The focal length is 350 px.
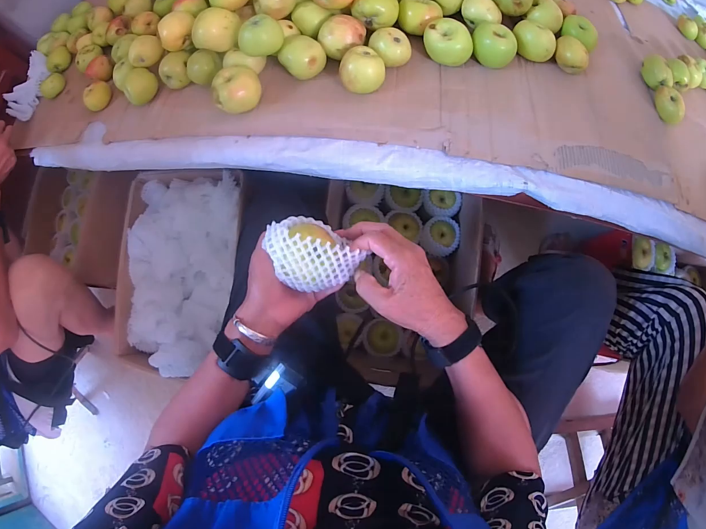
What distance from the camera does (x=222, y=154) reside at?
0.430m

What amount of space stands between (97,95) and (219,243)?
37.5 centimetres

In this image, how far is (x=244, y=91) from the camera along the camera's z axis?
15.04 inches

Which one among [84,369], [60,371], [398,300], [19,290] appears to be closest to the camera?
[398,300]

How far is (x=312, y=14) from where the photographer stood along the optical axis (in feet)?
1.269

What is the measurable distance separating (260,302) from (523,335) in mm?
289

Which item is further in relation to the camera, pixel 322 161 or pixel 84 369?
pixel 84 369

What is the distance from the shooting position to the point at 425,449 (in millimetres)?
266

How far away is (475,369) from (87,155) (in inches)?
25.59

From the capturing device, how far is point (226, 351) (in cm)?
33.0

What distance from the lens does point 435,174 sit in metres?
0.403

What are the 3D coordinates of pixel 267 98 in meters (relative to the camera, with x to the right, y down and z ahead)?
(-0.111, -0.224, 0.423)

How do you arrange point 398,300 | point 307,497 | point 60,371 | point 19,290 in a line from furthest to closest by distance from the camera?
point 60,371, point 19,290, point 398,300, point 307,497

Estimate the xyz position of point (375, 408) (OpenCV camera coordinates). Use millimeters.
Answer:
(27, 153, 351)

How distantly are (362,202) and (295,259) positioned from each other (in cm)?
41.5

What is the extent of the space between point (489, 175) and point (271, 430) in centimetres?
36.1

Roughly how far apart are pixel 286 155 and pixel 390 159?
0.426ft

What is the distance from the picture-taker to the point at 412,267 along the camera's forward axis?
1.064 feet

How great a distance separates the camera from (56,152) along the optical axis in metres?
0.457

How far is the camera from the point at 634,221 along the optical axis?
0.375 m

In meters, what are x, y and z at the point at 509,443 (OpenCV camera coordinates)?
(0.165, 0.182, 0.299)

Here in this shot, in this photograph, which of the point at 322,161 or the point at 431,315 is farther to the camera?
the point at 322,161

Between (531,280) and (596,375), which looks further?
(596,375)
